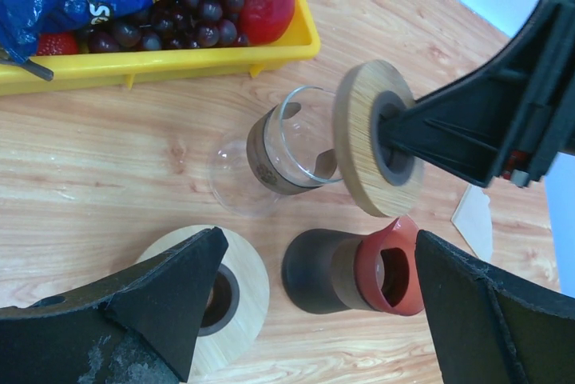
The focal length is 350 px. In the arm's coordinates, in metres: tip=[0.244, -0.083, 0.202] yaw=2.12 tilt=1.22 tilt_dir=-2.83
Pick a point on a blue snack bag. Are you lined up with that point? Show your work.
Blue snack bag: pixel (19, 19)
Spot straight below the gripper: (194, 260)
Error right in the picture ≈ -0.131 m
Error up in the picture ≈ 0.115 m
Picture right, in the arm's axes = (cos(yaw), sin(yaw)) = (cos(2.12), sin(2.12)) = (-0.522, 0.853)
Picture up, in the arm's axes = (-sin(yaw), cos(yaw)) = (-0.853, -0.522)
Move = error right × picture right + error up × picture up = -0.131 × (-0.522, 0.853) + 0.115 × (-0.853, -0.522) = (-0.030, -0.172) m
New position = tip + move = (0.244, -0.083) + (-0.030, -0.172) = (0.214, -0.255) m
Length of the move = √((-0.030)² + (-0.172)²) = 0.175 m
Lined up (within 0.02 m)? 0.175 ≥ 0.02, so no
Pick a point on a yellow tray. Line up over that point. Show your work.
Yellow tray: pixel (82, 71)
Spot straight below the gripper: (194, 260)
Error right in the picture ≈ -0.103 m
Error up in the picture ≈ 0.117 m
Picture right, in the arm's axes = (cos(yaw), sin(yaw)) = (cos(2.12), sin(2.12)) = (-0.522, 0.853)
Picture up, in the arm's axes = (-sin(yaw), cos(yaw)) = (-0.853, -0.522)
Move = error right × picture right + error up × picture up = -0.103 × (-0.522, 0.853) + 0.117 × (-0.853, -0.522) = (-0.046, -0.149) m
New position = tip + move = (0.244, -0.083) + (-0.046, -0.149) = (0.198, -0.232) m
Length of the move = √((-0.046)² + (-0.149)²) = 0.156 m
Already lined up (within 0.02 m)? 0.156 ≥ 0.02, so no
